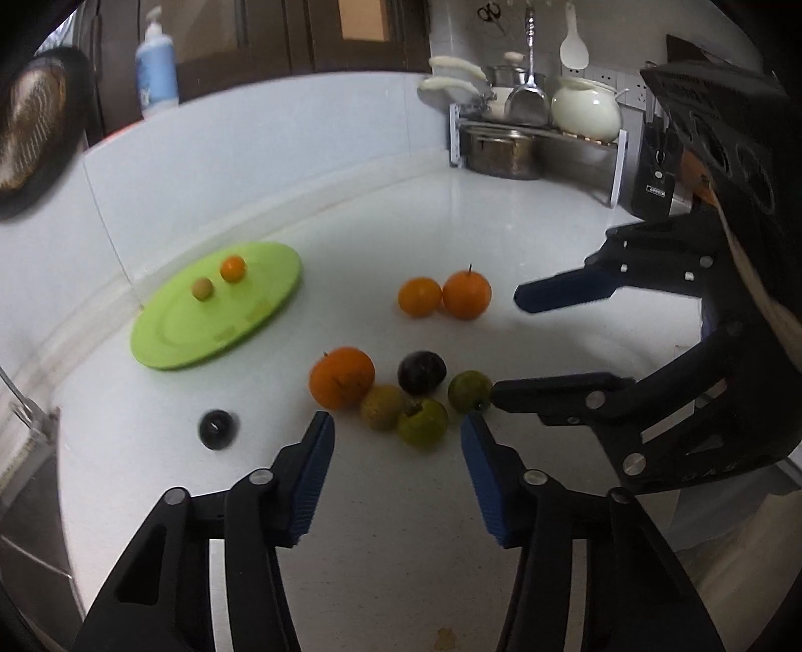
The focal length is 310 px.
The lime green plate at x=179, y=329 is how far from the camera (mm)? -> Around 270 millimetres
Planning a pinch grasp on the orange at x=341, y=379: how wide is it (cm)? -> Around 4.1 centimetres
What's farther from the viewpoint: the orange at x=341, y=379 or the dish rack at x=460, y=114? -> The dish rack
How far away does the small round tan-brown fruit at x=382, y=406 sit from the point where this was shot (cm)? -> Around 17.1 centimetres
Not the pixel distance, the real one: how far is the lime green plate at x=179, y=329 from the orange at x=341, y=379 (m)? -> Around 0.226 metres
